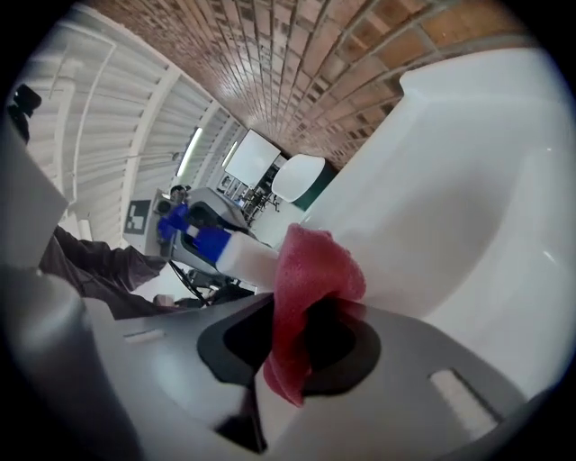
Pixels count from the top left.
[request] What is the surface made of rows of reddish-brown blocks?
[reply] A brick wall
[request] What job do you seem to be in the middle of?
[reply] Wiping a white basin or tub
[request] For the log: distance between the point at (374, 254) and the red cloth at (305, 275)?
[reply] It's about 3.9 inches.
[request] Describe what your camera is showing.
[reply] A gripper holds a reddish-pink cloth beside a glossy white basin or tub, with a brick wall, a white ribbed ceiling and another robotic arm with blue parts in view.
